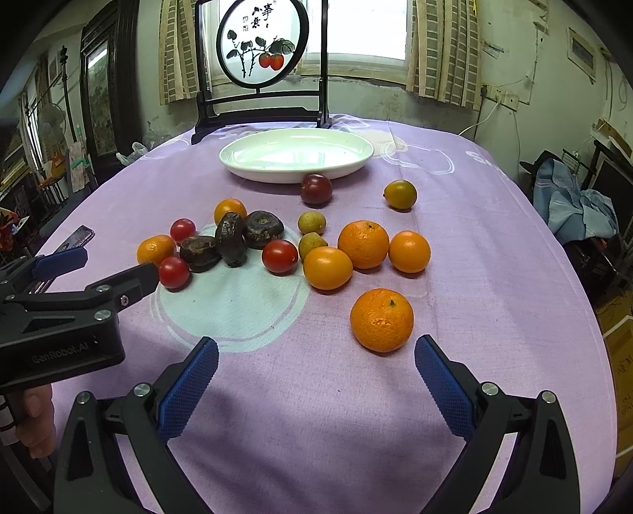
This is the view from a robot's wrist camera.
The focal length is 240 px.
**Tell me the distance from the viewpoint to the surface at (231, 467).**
10.2 cm

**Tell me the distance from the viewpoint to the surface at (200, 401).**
13.1 cm

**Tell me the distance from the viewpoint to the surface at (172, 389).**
6.6 cm

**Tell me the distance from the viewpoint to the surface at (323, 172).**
28.8 cm

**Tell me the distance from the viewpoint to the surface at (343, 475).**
10.2 cm

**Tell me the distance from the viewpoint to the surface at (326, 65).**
41.2 cm

